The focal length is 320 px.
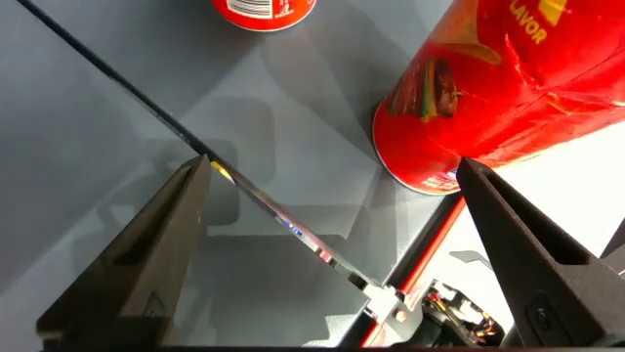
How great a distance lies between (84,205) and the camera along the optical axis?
15.6 cm

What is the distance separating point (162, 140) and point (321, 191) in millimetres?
87

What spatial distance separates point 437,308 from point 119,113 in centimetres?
96.8

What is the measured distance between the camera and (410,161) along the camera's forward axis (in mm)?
153

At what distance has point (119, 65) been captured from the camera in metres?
0.176

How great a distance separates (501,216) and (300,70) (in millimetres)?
132

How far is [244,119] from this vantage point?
0.175 meters

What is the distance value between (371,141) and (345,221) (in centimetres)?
4.8

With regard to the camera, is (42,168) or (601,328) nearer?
(601,328)

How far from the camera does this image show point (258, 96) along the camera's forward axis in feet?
0.588

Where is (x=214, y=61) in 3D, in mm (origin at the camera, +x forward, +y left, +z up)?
(182, 55, 69)

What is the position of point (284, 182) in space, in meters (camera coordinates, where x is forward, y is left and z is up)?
(0.168, 0.014, 0.000)

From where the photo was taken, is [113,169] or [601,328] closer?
[601,328]

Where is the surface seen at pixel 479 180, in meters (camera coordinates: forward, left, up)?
(0.110, -0.058, 0.001)

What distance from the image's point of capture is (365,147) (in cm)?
17.8

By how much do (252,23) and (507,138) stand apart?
5.61 inches

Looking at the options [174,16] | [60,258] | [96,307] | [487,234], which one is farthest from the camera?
[174,16]

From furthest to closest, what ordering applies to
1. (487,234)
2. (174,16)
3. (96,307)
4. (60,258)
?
(174,16) > (60,258) > (487,234) > (96,307)

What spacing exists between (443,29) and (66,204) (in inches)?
7.10

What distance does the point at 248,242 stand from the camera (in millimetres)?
159

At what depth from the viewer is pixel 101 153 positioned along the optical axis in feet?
0.535

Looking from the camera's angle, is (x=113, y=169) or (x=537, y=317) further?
(x=113, y=169)

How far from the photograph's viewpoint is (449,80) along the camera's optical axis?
10.8 cm
